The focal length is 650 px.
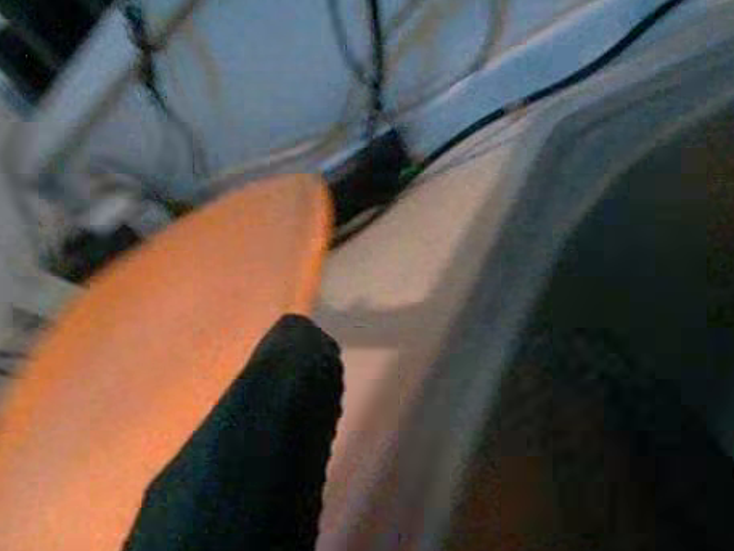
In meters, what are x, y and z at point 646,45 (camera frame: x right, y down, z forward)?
(0.155, -0.127, 0.350)

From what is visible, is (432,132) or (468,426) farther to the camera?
(432,132)

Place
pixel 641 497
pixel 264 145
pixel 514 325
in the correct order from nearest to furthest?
pixel 641 497, pixel 514 325, pixel 264 145

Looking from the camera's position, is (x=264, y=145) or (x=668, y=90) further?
(x=264, y=145)

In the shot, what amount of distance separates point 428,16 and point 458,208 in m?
0.136

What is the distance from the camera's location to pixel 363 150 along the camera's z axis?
48.9 cm

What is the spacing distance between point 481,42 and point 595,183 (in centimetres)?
16.9

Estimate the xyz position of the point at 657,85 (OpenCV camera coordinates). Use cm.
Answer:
(14.2, -9.2, 30.9)

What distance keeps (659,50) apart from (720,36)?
0.038 m

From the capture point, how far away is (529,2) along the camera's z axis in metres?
0.385

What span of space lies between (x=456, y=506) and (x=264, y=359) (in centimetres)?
13.1

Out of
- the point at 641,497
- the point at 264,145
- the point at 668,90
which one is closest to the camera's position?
the point at 641,497

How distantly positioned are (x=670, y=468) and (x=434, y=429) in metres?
0.161

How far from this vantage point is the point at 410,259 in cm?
36.3

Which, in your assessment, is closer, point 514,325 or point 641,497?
point 641,497

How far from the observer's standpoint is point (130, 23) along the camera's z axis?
48.2cm

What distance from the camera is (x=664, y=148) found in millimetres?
281

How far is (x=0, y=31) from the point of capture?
70.9cm

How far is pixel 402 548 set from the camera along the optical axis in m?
0.190

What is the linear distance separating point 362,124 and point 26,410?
0.982 feet

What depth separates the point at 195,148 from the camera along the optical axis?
1.999 ft

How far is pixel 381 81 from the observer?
426 mm

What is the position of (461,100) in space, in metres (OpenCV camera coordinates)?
(0.065, -0.119, 0.440)
